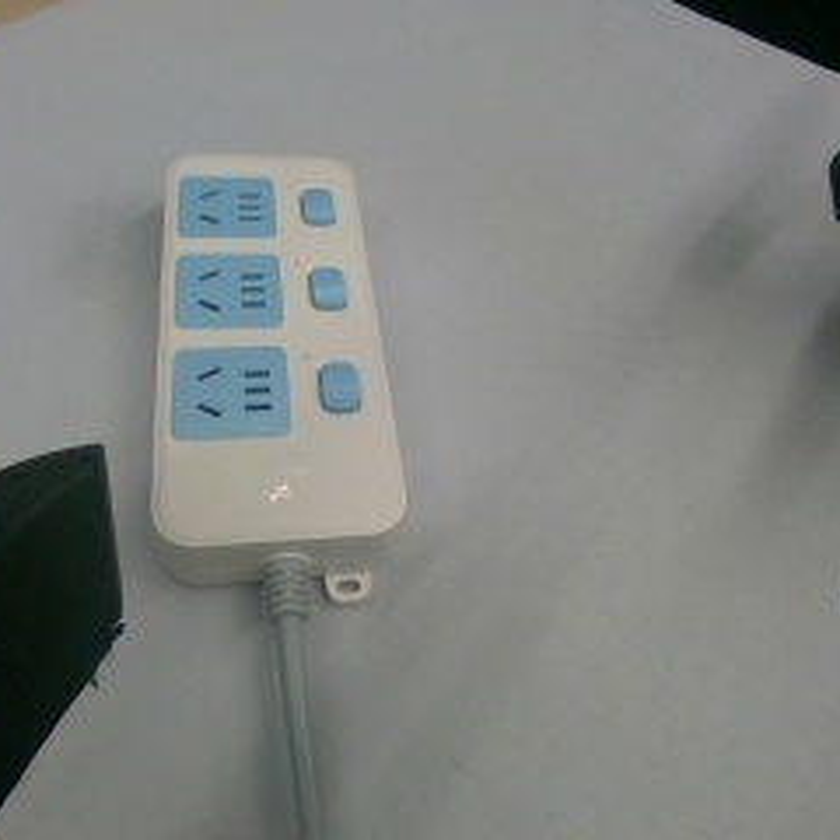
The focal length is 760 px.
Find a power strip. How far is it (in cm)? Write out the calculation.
Position in the image: (274, 432)
Opposite edges: (159, 371), (383, 371)
Size in the image = 383 - 159 = 224 px
Real size ~ 6.9 cm
Distance = focal length * real size / size in the image = 760 * 6.9 / 224 = 23.4 cm
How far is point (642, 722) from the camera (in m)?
0.22
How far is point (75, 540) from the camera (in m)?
0.08
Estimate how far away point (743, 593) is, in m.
0.25
